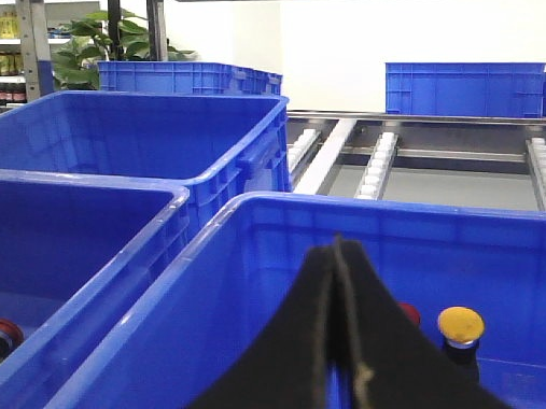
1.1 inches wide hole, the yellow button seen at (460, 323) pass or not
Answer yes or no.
no
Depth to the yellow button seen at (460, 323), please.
~18.1 inches
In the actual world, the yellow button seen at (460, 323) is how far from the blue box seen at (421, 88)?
~43.1 inches
